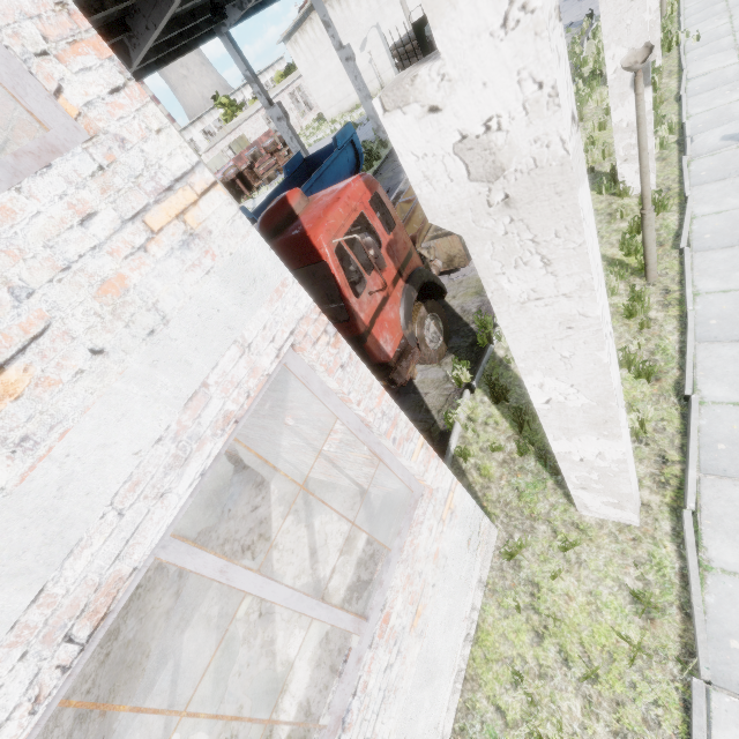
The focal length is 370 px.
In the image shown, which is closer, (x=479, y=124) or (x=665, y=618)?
(x=479, y=124)

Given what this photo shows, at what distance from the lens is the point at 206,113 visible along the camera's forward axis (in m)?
74.2

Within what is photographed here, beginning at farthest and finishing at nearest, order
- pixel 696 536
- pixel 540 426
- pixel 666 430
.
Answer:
pixel 540 426, pixel 666 430, pixel 696 536

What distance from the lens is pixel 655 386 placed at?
507 centimetres

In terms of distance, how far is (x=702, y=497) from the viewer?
4055 mm

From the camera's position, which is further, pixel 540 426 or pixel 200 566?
pixel 540 426

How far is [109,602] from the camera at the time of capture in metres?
1.57

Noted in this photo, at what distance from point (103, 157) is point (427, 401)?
20.0ft

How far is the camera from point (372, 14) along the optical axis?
3112cm

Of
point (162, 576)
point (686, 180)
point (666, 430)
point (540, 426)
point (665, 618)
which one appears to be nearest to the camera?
point (665, 618)

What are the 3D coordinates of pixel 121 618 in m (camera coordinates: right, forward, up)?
(-3.88, 5.78, -3.89)

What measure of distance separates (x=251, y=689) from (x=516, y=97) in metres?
5.58

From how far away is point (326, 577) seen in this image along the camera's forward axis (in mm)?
4418

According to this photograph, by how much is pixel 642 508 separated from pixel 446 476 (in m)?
2.45

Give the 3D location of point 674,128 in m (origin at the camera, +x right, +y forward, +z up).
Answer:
(6.81, 8.24, 5.37)

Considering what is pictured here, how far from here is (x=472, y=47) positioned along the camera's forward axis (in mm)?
1456

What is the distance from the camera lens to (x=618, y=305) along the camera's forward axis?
6.21 meters

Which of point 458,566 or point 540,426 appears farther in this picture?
point 540,426

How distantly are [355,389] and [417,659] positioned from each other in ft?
8.71

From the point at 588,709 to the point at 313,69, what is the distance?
1853 inches

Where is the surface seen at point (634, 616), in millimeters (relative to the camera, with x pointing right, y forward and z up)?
(2678, 3734, -2492)

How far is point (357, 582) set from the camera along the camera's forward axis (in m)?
4.18

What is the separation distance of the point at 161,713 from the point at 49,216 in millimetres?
5682
